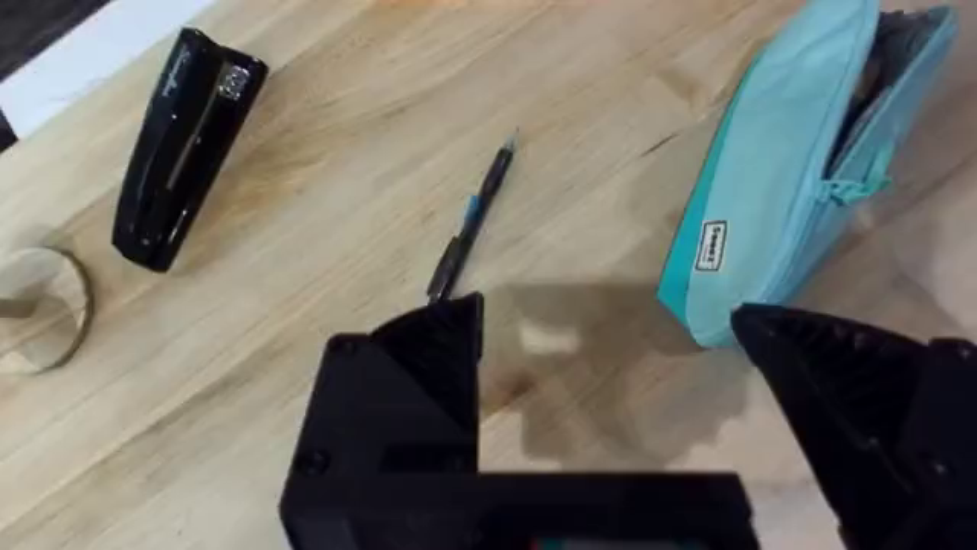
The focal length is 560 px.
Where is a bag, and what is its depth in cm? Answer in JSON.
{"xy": [822, 109], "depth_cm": 31.1}
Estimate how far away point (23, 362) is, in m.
0.433
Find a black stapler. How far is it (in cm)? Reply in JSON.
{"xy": [211, 78], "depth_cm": 40.7}
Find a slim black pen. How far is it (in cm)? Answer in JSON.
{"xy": [463, 242], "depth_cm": 40.2}
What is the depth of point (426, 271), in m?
0.409
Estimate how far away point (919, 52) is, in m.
0.327
